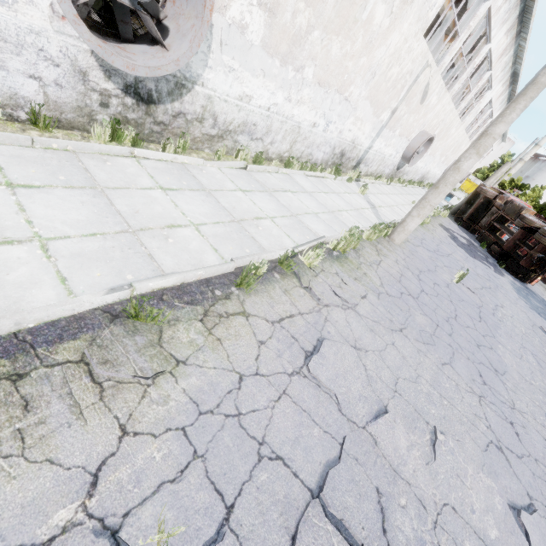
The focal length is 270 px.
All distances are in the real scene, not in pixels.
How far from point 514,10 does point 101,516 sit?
879 inches

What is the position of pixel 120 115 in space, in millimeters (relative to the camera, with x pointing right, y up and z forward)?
(-2861, 2957, 5129)

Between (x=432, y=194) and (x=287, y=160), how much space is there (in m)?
4.62

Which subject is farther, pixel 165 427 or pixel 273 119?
pixel 273 119

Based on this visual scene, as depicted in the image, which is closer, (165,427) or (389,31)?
(165,427)

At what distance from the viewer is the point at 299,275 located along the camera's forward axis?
15.6ft

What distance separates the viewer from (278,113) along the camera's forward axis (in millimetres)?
7742

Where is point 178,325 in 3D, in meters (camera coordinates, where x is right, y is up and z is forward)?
(-1.03, -0.57, 2.97)

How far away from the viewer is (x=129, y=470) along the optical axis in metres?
1.97

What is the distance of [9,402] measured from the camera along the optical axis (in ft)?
6.36

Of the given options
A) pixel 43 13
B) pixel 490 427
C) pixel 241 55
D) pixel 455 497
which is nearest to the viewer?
pixel 455 497

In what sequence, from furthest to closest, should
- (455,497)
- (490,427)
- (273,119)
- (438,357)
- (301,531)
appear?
(273,119) → (438,357) → (490,427) → (455,497) → (301,531)

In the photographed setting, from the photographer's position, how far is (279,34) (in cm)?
609

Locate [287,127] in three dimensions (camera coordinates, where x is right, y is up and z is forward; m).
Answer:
(0.46, 4.49, 8.43)

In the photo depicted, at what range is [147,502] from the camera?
1.87 meters

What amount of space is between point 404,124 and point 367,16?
321 inches

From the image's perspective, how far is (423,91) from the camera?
510 inches

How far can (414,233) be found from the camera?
37.1 feet

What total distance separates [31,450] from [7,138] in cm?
412

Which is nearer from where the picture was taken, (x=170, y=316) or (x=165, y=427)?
(x=165, y=427)

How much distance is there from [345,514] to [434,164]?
96.9 ft

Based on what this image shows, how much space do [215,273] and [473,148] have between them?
25.7ft

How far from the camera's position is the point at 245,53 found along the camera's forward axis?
5.87m
